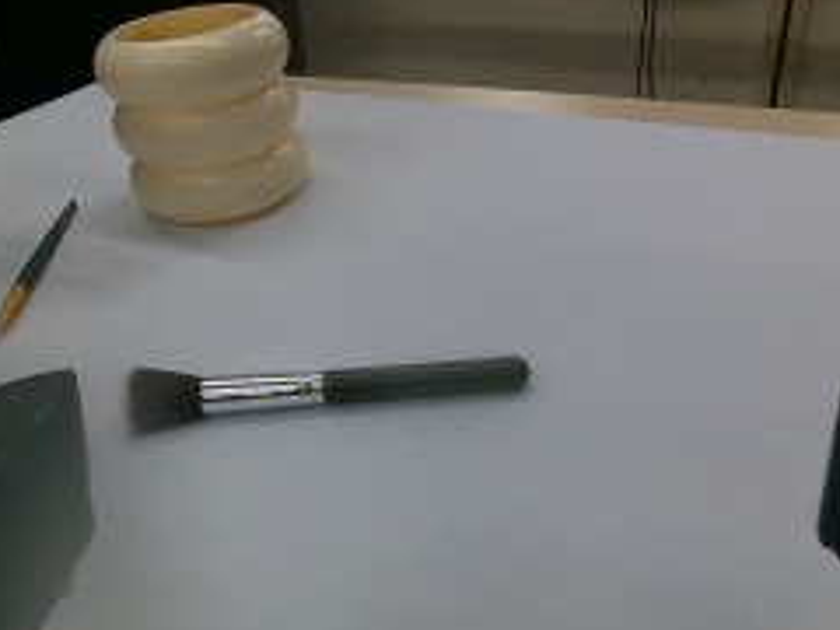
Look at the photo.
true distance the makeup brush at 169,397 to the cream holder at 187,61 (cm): 17.9
